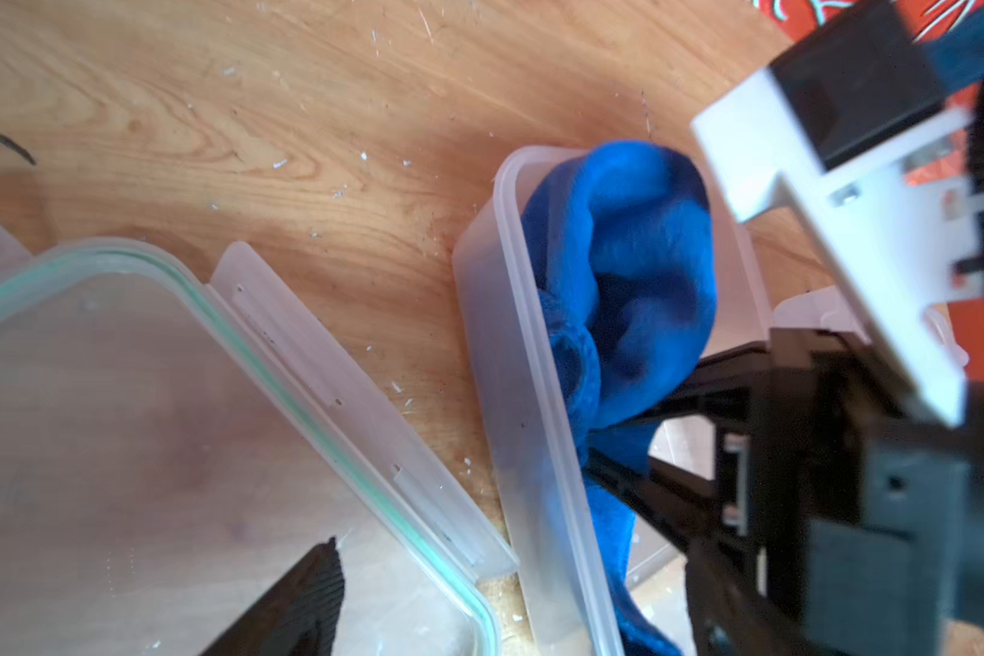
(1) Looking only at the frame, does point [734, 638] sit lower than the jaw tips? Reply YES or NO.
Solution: YES
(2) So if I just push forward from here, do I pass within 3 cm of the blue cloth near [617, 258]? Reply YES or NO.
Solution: NO
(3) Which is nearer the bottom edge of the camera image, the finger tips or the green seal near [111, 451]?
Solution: The finger tips
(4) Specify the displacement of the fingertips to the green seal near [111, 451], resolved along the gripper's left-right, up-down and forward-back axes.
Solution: Left 11.6 cm / up 0.6 cm / forward 2.9 cm
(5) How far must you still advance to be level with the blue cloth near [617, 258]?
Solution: 7.9 cm
